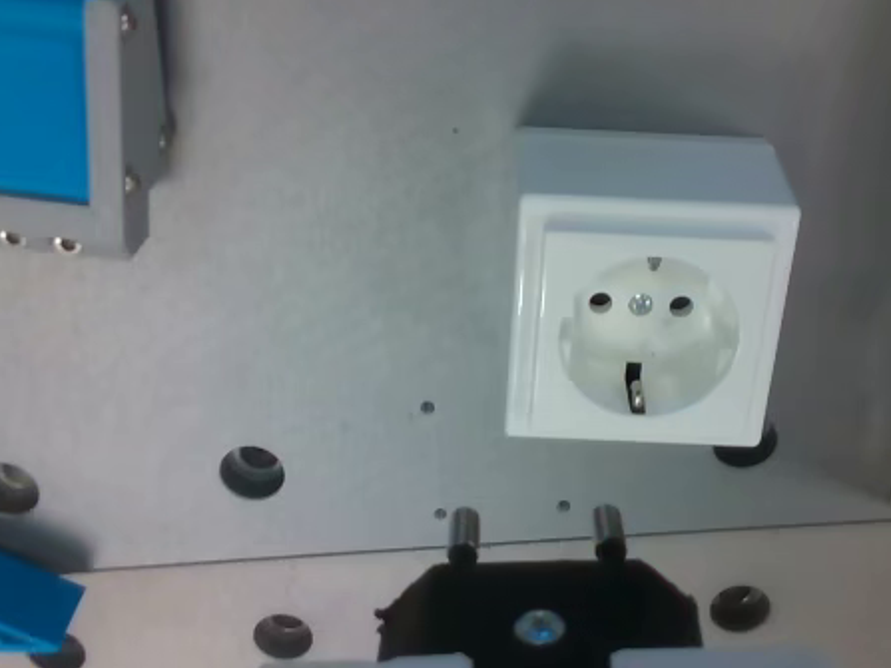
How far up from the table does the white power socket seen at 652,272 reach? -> It stands 5.0 cm high.
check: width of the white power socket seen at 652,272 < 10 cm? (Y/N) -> Y
